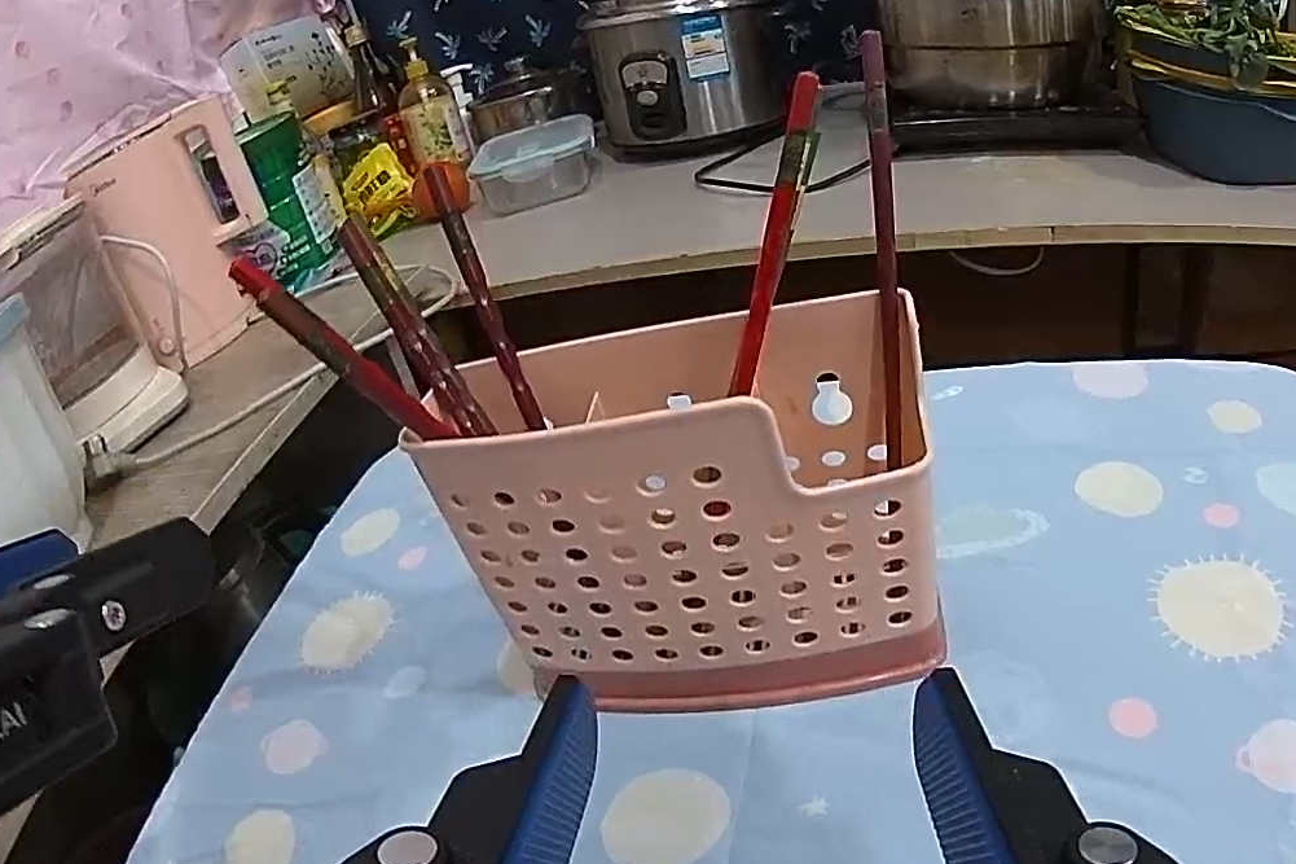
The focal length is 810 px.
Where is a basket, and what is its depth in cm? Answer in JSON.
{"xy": [681, 547], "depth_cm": 28.5}
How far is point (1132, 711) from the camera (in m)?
0.288
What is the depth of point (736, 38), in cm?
81.7
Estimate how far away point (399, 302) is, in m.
0.287
